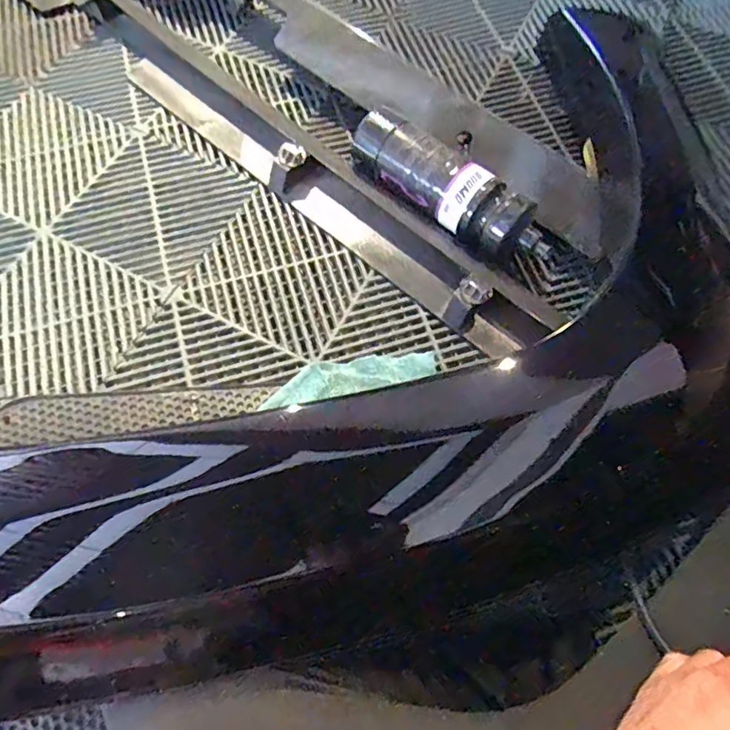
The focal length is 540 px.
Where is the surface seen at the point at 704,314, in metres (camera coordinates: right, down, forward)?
(0.351, -0.053, 0.564)

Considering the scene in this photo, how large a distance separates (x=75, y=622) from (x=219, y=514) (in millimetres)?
114

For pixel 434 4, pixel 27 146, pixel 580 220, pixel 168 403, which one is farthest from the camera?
pixel 434 4

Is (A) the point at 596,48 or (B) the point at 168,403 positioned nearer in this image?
(B) the point at 168,403

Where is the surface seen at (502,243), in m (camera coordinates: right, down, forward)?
(0.155, -0.137, 0.615)

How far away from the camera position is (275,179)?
2.260ft

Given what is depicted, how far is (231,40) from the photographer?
825 mm

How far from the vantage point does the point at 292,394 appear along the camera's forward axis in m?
0.559

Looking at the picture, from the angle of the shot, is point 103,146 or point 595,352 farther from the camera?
point 103,146

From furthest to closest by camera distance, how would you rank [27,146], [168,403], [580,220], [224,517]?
[27,146] > [580,220] > [168,403] > [224,517]

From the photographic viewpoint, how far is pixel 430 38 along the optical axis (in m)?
0.837

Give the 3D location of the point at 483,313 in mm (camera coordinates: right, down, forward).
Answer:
(134, -58, 613)

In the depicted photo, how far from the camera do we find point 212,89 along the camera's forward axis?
2.490 feet

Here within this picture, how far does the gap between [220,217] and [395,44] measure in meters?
0.412

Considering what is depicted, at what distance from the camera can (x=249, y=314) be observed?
63.3 centimetres

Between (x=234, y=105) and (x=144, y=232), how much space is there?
22.5 cm

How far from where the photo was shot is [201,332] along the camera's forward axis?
2.045 ft

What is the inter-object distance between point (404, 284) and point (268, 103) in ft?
1.157

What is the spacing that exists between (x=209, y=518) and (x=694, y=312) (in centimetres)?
51.4

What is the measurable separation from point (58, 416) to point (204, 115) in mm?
451

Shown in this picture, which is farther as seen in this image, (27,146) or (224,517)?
(27,146)

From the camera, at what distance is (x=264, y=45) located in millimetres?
812

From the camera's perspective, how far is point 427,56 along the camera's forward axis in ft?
2.704
